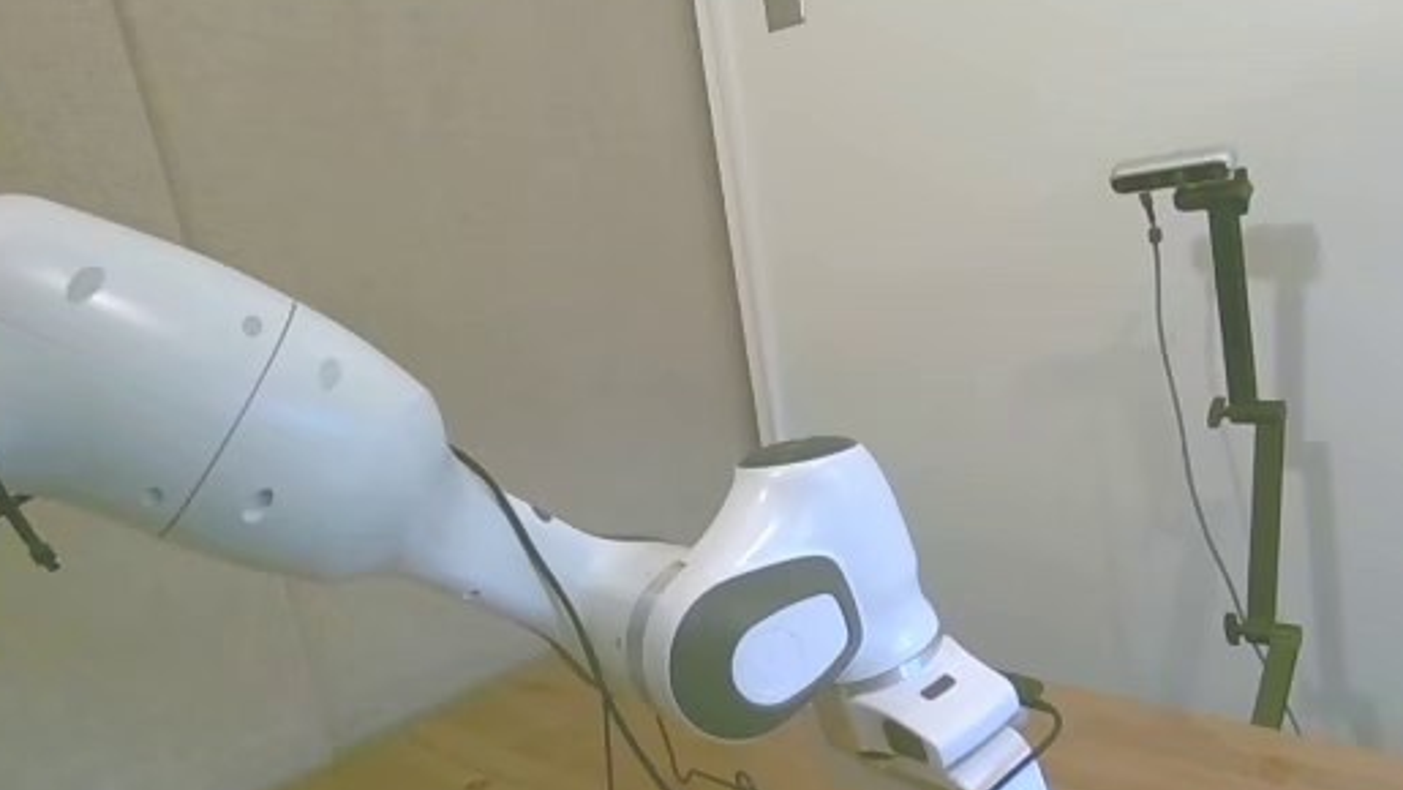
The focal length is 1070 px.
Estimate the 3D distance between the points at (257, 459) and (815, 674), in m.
0.274
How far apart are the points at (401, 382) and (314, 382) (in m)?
0.040
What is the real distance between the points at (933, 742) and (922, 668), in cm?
5.1
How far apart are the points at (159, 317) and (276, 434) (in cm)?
5.5
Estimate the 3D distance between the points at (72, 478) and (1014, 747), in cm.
44.4
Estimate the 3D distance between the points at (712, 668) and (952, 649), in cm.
16.2
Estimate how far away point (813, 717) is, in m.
0.703
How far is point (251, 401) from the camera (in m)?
0.396
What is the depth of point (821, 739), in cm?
70.9
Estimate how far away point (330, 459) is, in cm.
40.7
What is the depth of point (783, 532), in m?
0.554
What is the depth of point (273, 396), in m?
0.394
